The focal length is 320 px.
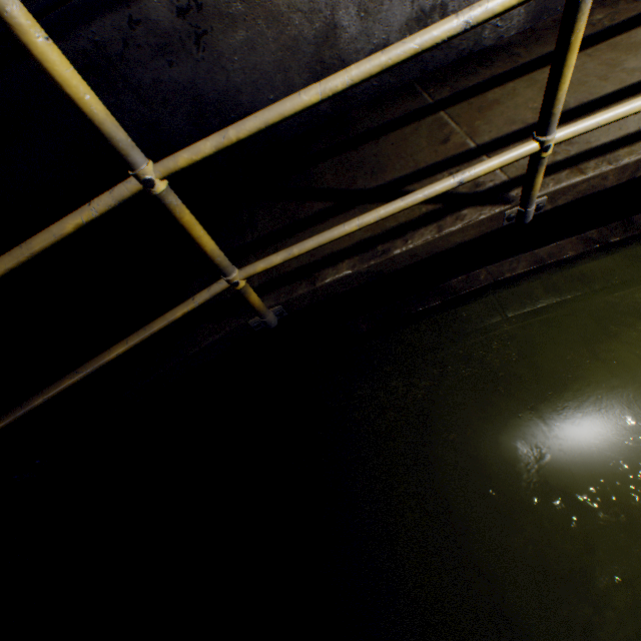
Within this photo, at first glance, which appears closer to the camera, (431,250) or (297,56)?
(431,250)

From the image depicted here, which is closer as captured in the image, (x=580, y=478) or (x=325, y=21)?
(x=580, y=478)

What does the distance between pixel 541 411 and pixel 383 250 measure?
1305mm

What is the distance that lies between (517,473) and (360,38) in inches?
103

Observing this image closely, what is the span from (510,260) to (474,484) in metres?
1.34

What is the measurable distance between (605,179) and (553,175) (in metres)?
0.20

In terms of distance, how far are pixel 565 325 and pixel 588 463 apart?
81 centimetres

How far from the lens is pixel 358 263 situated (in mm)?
1456

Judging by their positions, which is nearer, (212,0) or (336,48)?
(212,0)

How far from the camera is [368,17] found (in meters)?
1.85

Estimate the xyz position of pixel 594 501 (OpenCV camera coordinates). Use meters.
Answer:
(1.31, 0.87, 1.54)

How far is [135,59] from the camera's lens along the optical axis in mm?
1713

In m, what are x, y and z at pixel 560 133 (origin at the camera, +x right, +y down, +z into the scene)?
(0.83, -0.65, 1.11)

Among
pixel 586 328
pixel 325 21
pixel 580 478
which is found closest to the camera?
pixel 580 478

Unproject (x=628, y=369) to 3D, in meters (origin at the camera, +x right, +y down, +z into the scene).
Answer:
(1.70, 0.27, 1.77)

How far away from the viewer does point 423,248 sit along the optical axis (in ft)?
4.72

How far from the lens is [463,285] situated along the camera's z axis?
202 cm

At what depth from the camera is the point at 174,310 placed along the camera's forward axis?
4.12ft

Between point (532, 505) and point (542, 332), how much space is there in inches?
39.5

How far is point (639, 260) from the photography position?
1.93 m

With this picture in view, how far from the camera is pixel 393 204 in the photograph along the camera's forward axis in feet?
3.89

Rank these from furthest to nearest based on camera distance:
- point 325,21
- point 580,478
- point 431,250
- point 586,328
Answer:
point 586,328
point 325,21
point 580,478
point 431,250

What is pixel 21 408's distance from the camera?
124 centimetres
